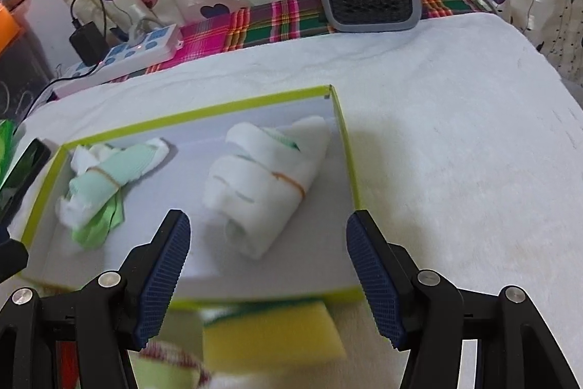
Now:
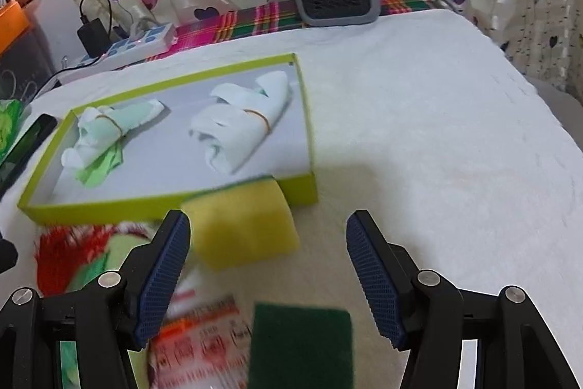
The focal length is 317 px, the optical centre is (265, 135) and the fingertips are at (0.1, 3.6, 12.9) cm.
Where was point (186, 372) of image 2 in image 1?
out of view
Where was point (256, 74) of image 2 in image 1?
[283, 112]
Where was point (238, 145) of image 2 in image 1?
[267, 226]
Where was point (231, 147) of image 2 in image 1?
[258, 231]
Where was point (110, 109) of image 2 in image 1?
[107, 148]
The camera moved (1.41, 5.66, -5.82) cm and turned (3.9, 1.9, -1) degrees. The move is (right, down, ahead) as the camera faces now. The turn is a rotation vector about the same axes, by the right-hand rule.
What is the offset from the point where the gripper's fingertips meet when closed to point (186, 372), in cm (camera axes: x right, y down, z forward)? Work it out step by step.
Match in image 1: out of view, so can't triangulate
Estimated depth ≈ 12.9 cm
Right of the camera ≈ -4.2 cm
Down from the camera ≈ 12.5 cm
Offset = (right, down, depth) - fingertips = (-4.2, 12.5, 12.9) - (0.1, 3.6, 12.9) = (-4.3, 8.9, 0.0) cm
Would closing now pinch that exact spot? no
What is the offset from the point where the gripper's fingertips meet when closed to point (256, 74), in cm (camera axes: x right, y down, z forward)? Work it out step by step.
Match in image 1: (283, 112)
Lens distortion: small
Without the rotation = (283, 112) rotated by (-3.9, -1.9, 1) degrees = (273, 134)
Shift in y = 134 - 74 = 60 px
Pixels from centre = 134 - 135 = -1 px
Depth = (focal length * move down - pixels from centre * move ahead) / shift = (317 * 5.66 - (-1) * (-5.82)) / 60 = (1794.22 - 5.82) / 60 = 1788.4 / 60 = 29.8 cm
Right of the camera = (x - centre x) * depth / focal length = (256 - 265) * 29.8 / 317 = -0.8 cm
Down from the camera = (y - centre y) * depth / focal length = (74 - 135) * 29.8 / 317 = -5.7 cm
Offset = (right, down, depth) - fingertips = (-0.8, -5.7, 29.8) - (0.1, 3.6, 12.9) = (-0.9, -9.3, 16.9) cm
Would closing now pinch that exact spot? no
